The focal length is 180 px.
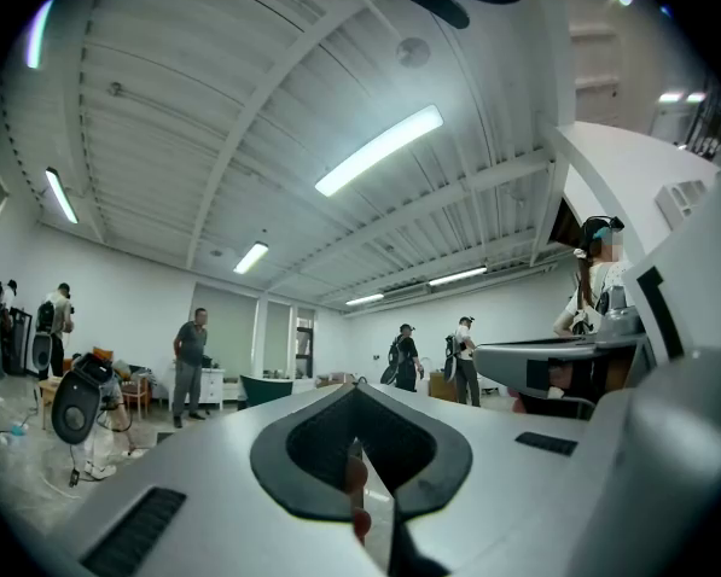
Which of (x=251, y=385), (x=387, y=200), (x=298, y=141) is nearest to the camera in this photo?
(x=298, y=141)

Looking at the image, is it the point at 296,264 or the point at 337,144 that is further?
the point at 296,264

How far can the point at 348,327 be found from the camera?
624.8 centimetres

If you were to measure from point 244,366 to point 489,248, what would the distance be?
18.708ft

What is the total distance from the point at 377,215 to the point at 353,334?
4.539m

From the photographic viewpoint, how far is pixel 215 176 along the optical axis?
130.3 centimetres

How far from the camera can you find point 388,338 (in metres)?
5.361

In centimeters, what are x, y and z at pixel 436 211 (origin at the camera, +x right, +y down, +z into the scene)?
(104.1, -105.2, 229.9)

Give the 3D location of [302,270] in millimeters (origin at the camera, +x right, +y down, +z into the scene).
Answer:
(-1108, -339, 3381)

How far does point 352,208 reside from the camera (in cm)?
221.2

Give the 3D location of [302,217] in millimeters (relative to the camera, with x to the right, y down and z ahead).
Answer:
(-772, -952, 2292)

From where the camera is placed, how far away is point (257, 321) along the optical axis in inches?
160.26

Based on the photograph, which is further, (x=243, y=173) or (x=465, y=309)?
(x=465, y=309)

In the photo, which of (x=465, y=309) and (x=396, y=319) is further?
(x=396, y=319)

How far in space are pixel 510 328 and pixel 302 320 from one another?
5.536m

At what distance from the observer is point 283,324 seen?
4711 mm

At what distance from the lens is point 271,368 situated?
4.109 metres

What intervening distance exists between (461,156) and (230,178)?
90.25 inches

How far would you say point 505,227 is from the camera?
2.520 m

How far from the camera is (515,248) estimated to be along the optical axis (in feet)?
9.954

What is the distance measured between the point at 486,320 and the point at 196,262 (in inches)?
262.09

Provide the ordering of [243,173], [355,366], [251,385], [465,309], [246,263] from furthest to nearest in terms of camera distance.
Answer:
[355,366], [465,309], [251,385], [246,263], [243,173]

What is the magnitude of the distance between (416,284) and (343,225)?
2732 millimetres
